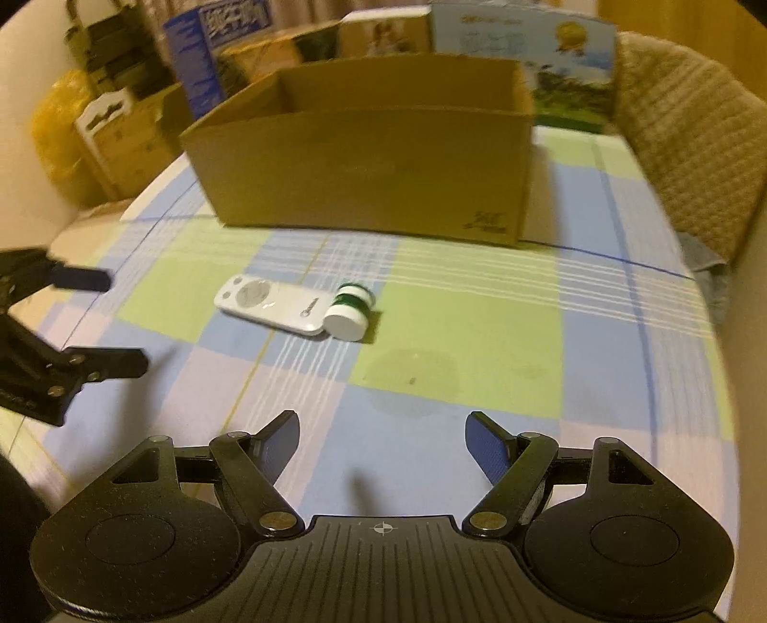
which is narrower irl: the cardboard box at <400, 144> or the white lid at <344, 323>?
the white lid
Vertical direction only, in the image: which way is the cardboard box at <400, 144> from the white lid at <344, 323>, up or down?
up
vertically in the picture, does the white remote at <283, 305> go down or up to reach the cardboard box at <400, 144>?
up
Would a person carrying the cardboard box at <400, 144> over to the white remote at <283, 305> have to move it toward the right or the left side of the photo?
left
